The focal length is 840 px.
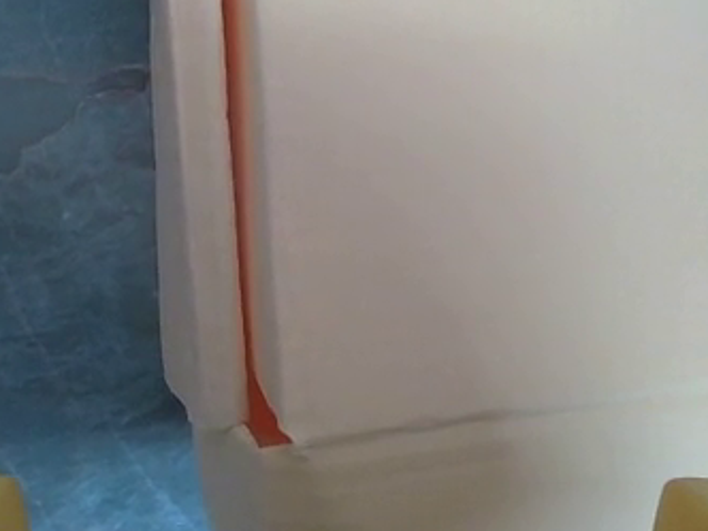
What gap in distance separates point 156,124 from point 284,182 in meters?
0.04

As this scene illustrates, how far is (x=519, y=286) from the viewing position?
112 millimetres

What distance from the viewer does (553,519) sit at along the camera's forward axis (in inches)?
4.42

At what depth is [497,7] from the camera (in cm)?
11.4

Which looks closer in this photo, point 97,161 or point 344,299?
point 344,299

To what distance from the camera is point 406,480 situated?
0.10m

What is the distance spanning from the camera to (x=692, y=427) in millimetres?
123

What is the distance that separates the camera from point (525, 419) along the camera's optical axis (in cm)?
11.1

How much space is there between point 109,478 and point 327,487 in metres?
0.06

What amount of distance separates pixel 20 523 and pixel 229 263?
37 millimetres

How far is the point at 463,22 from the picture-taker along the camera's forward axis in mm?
112

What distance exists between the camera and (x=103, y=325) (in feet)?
0.47

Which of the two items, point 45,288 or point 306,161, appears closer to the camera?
point 306,161

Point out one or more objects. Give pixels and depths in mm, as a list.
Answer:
- box (572,75): 119 mm

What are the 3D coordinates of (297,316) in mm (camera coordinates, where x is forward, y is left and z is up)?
(100, 7, -6)

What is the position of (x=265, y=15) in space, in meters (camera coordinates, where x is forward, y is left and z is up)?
(0.102, 0.011, 0.031)
